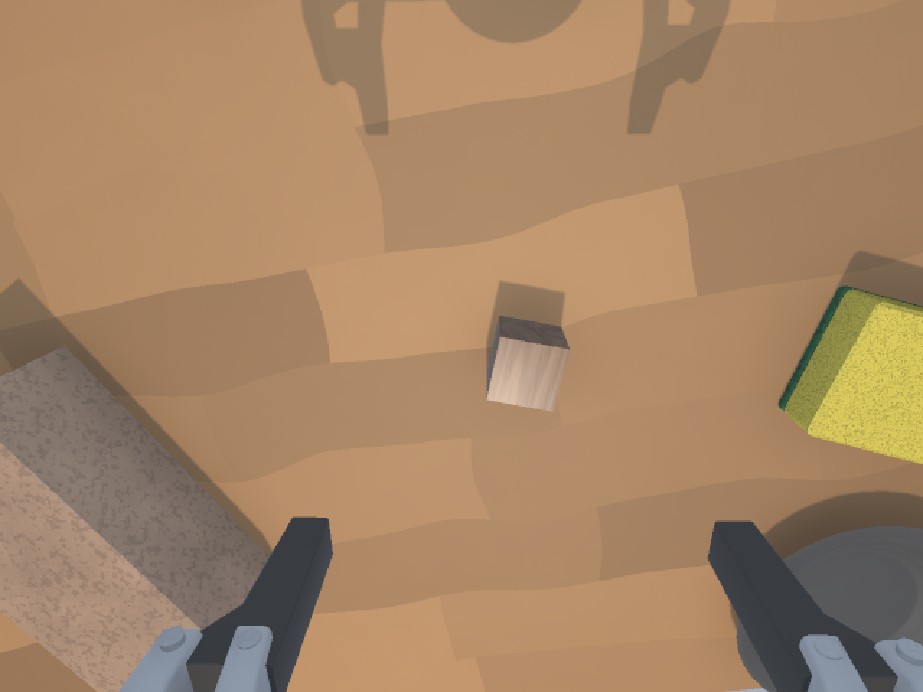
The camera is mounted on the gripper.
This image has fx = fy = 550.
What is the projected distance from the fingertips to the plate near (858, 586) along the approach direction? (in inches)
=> Approx. 6.2 inches.
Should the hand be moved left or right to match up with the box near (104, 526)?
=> Left.
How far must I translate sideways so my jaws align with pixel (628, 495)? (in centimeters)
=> 8.1 centimeters right.
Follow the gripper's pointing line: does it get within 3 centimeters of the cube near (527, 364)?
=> Yes.
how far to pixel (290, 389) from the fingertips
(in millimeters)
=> Approx. 213 millimeters.
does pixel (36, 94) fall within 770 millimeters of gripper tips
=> Yes.
